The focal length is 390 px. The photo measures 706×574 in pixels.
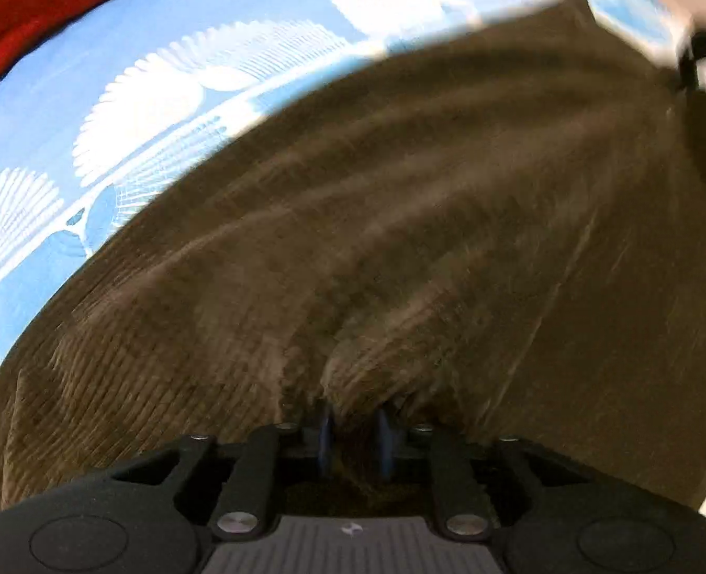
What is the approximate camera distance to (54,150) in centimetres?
26.5

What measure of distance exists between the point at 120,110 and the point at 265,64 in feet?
0.44

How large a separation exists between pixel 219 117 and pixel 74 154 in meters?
0.14

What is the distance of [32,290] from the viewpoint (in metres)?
0.21

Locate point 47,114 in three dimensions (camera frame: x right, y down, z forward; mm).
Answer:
(-319, -188, 288)

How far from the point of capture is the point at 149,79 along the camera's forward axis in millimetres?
291

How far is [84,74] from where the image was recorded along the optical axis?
309 mm

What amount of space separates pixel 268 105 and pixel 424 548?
28.9cm

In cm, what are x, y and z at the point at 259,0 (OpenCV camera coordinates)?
(-10.3, -31.8, 33.9)

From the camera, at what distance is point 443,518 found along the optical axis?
0.195 feet

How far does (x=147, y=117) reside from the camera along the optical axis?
0.27 meters

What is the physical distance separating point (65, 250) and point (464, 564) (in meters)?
0.29

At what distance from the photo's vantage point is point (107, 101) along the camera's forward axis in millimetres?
284

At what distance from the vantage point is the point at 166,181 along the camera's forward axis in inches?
9.55

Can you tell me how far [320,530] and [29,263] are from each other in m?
0.30

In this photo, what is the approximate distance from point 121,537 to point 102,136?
326 mm

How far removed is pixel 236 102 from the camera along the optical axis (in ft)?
0.89

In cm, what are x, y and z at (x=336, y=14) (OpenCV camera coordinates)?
(-1.7, -27.0, 32.0)
